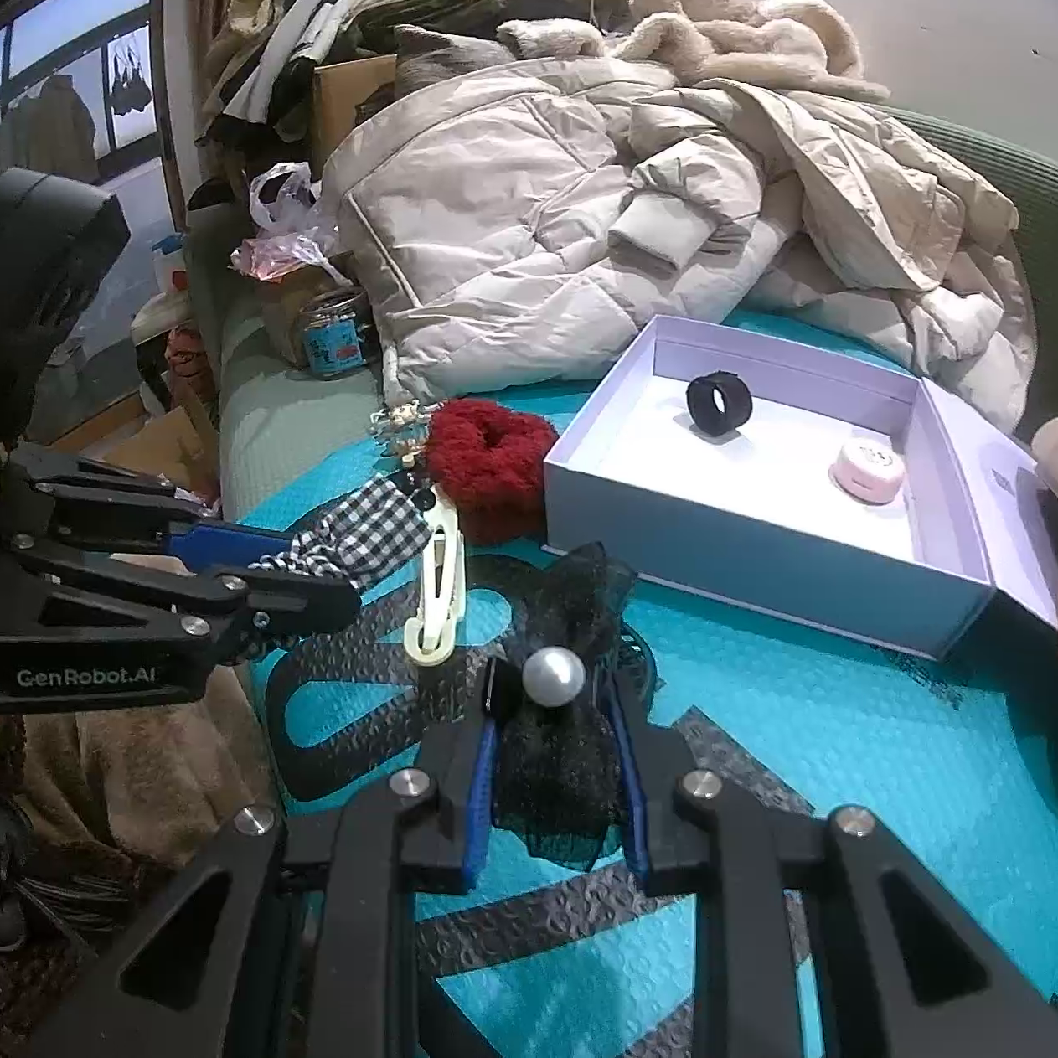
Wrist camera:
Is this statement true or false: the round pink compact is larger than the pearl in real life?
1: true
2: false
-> 1
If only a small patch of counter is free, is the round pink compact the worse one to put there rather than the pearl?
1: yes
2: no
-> 1
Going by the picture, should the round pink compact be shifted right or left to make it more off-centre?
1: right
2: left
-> 1
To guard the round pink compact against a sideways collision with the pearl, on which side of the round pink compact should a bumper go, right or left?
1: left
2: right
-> 1
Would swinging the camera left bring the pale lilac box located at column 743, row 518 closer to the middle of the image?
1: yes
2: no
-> 2
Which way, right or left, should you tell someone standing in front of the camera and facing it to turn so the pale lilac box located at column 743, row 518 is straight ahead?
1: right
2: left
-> 2
